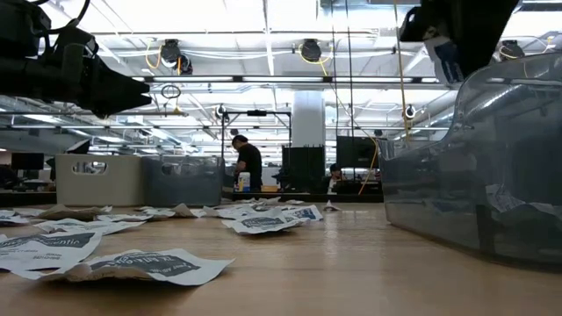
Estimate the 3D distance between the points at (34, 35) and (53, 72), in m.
0.07
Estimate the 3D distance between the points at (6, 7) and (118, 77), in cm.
16.6
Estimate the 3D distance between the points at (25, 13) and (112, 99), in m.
0.15
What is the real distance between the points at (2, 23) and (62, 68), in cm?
13.5
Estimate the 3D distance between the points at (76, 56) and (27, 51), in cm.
13.1
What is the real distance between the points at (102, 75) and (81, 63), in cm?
5.0
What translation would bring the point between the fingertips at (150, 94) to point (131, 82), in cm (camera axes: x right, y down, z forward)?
-0.7, -0.8, -4.7
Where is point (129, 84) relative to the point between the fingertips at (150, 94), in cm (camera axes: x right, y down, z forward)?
-0.9, -0.3, -4.8
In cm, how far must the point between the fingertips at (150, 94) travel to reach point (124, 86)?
5.4
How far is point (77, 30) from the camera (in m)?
0.42
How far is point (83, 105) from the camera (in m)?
0.45
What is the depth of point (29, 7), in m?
0.40
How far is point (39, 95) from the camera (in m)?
0.40
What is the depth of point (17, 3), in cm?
39.4
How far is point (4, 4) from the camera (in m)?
0.39
